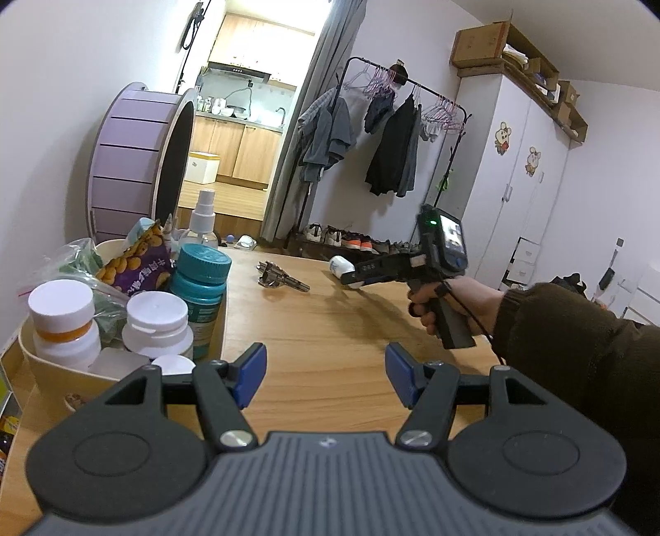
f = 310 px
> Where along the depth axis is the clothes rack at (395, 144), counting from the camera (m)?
1.76
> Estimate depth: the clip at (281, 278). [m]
0.45
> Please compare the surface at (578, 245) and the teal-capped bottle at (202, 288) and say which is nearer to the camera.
teal-capped bottle at (202, 288)
